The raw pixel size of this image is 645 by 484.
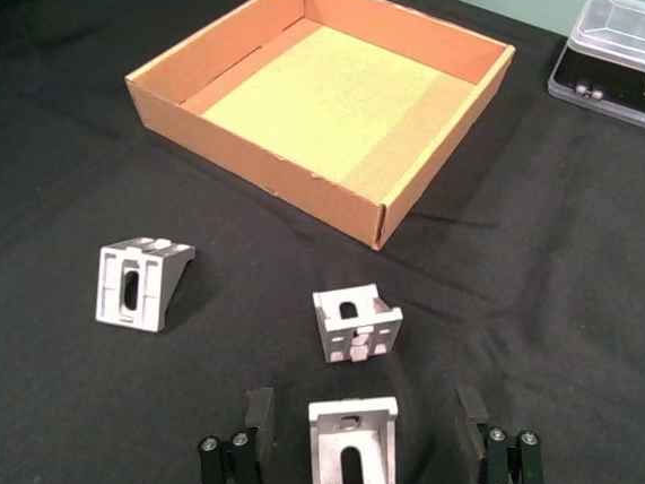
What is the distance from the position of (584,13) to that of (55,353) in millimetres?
441

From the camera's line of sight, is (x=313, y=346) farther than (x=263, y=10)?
No

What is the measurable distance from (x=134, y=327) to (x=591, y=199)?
0.299 meters

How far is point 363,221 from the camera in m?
0.255

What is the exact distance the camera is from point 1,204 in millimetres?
281

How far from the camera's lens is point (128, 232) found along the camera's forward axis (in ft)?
0.889

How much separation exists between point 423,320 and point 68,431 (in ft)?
0.594

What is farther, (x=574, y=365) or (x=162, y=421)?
(x=574, y=365)

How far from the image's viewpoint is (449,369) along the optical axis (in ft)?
0.741

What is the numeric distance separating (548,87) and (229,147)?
27.0 cm

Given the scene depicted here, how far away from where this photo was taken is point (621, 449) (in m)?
0.205

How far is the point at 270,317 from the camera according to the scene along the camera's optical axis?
0.241 m

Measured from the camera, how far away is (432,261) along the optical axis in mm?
265

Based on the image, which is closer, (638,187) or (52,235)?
(52,235)

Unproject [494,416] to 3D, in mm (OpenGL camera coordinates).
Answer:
(83, -85, -212)

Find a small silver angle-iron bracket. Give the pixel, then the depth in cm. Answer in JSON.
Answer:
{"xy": [354, 449], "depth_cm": 19.6}

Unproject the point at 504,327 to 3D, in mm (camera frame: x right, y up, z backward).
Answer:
(100, -47, -241)

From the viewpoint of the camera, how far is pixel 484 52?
0.349m
